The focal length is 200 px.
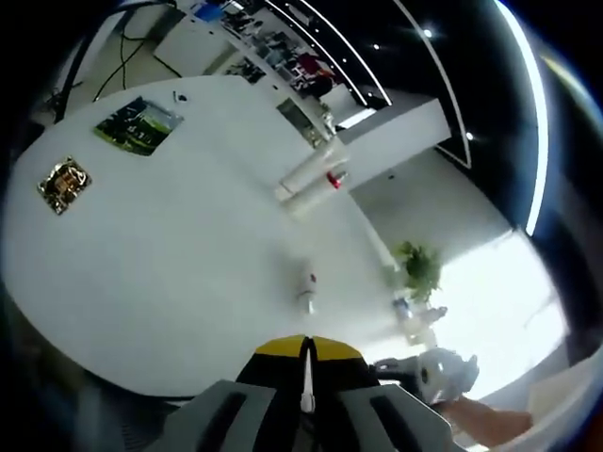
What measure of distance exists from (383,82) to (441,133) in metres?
2.488

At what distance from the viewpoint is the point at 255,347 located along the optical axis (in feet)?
0.717

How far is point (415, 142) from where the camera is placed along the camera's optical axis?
7.575 feet

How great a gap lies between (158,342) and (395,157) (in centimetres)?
307.1

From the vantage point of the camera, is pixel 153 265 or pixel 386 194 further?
pixel 386 194

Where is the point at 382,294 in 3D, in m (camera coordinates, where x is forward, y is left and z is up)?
(0.860, -0.334, -0.223)

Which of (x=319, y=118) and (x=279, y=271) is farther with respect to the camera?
(x=319, y=118)

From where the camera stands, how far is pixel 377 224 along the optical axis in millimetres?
3036

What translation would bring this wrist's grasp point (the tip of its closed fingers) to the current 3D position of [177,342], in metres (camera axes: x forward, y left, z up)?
(0.019, 0.125, -0.042)

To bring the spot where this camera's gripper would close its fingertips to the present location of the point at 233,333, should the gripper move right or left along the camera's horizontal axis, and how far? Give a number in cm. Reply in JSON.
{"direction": "left", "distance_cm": 8.7}

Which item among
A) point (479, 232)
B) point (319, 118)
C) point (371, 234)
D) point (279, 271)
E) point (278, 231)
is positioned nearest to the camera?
point (279, 271)

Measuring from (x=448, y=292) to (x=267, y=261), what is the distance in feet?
8.067

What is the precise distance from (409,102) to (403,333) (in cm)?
297.6

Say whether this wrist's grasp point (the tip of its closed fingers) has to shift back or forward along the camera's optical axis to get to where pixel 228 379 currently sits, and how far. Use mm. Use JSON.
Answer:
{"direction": "forward", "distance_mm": 41}

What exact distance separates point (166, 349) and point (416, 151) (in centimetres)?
320.9

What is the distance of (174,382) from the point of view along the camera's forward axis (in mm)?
117

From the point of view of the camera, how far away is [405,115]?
202.6 cm

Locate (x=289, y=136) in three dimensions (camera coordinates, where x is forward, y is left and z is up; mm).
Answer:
(794, 94, 494)

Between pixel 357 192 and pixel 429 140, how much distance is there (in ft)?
5.473

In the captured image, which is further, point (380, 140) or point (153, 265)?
point (380, 140)

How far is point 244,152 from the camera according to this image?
40.6 centimetres

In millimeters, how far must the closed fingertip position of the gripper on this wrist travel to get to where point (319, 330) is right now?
243

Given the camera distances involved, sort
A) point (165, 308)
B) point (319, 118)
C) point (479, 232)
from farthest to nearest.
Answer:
point (319, 118), point (479, 232), point (165, 308)

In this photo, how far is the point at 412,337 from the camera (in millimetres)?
1060

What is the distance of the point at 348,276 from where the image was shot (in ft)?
1.896

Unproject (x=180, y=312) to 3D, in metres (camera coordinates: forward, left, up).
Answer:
(0.162, 0.132, -0.067)

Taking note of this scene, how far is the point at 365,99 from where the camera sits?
4.344 meters
